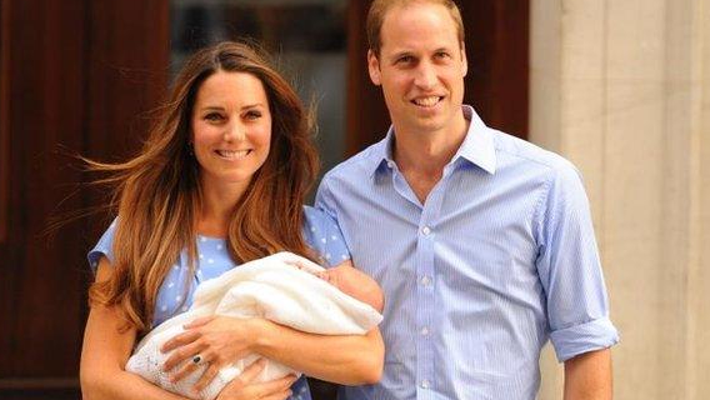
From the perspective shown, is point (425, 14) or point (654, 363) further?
point (654, 363)

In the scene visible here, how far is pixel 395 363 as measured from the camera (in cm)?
626

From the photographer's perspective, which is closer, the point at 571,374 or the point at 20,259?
the point at 571,374

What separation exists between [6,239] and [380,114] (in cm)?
141

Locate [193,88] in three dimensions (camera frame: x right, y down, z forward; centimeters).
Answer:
(-35, -24, 624)

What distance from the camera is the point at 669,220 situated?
378 inches

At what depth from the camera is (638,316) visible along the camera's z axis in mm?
9633

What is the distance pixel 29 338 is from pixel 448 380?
14.6 feet

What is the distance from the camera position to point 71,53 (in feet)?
33.8

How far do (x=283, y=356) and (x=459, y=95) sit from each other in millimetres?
769

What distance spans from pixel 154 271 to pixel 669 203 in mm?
3865

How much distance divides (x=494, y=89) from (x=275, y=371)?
4.27 meters

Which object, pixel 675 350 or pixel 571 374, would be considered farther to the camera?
pixel 675 350

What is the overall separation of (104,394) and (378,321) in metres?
0.58

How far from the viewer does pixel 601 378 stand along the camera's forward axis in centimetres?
620

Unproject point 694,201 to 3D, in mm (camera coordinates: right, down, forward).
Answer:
(1116, 6, 9555)

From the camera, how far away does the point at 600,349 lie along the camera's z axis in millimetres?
6184

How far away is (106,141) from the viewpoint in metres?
10.3

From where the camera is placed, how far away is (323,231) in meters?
6.46

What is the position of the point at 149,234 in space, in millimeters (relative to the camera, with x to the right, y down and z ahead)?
(-438, 73, 6195)

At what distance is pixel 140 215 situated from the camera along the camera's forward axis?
6281 millimetres
